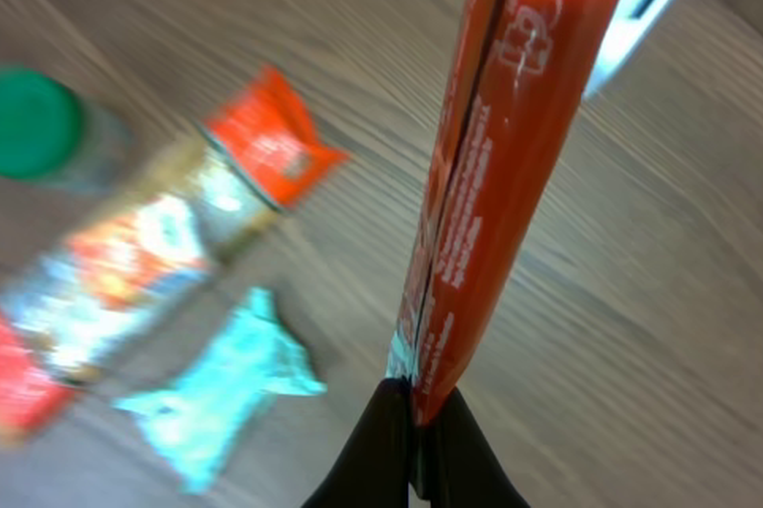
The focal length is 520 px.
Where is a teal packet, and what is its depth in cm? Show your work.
Position in the image: (250, 367)
Edge pixels: (157, 449), (291, 338)
Span in the image = sqrt((291 - 157)^2 + (449 - 338)^2) = 174 px
Actual span ≈ 11.7 cm
Depth = focal length * actual span / span in the image = 520 * 11.7 / 174 = 35.0 cm
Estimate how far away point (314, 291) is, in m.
0.380
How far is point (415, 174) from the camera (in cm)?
39.1
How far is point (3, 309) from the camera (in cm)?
34.4
